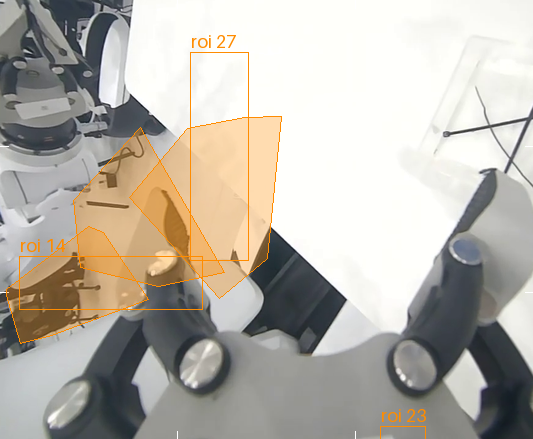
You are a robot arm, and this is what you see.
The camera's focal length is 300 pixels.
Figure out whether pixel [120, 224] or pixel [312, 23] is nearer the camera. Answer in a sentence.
Pixel [312, 23] is nearer.
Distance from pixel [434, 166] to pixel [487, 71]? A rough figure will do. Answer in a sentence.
I'd say 83mm.
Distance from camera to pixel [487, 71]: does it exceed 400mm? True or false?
False
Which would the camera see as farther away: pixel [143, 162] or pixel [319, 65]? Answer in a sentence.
Pixel [143, 162] is more distant.
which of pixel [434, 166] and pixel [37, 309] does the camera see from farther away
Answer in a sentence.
Pixel [37, 309] is farther.
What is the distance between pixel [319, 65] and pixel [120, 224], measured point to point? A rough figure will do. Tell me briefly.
Straight line: 3241mm.
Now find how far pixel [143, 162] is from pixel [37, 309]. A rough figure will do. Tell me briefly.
Roughly 2580mm.
